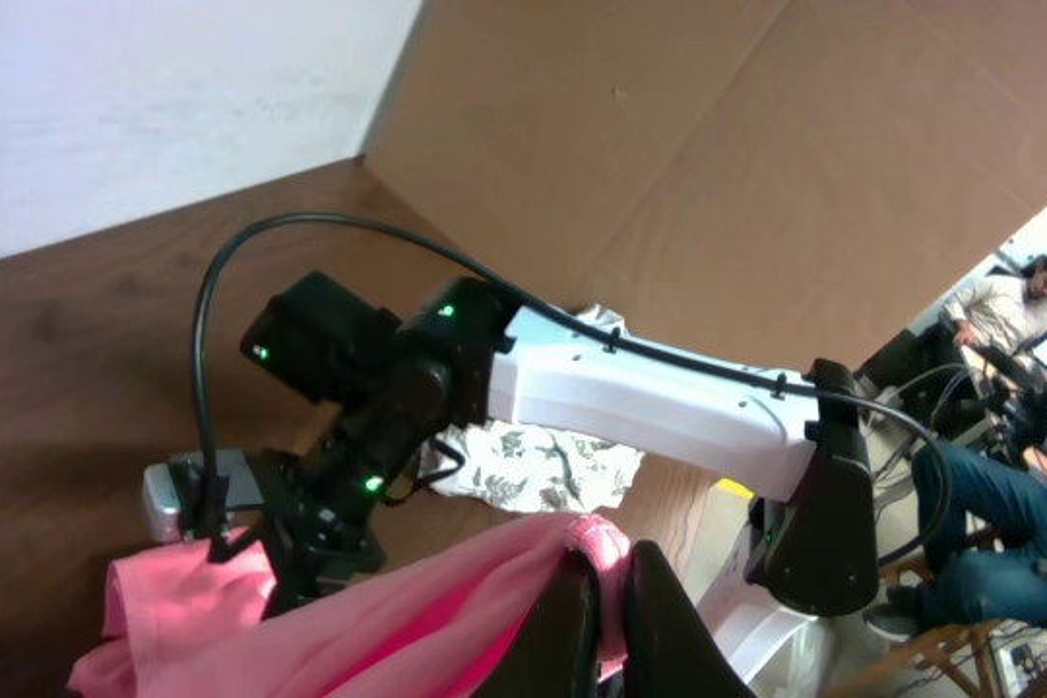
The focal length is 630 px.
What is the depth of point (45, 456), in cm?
52.3
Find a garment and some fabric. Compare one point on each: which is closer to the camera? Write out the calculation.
Garment: at (1011, 318), depth ≈ 304.6 cm
Fabric: at (538, 468), depth ≈ 76.8 cm
Depths: 76.8 < 304.6
Closer: fabric
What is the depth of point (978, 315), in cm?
308.0
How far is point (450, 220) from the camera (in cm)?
104.3
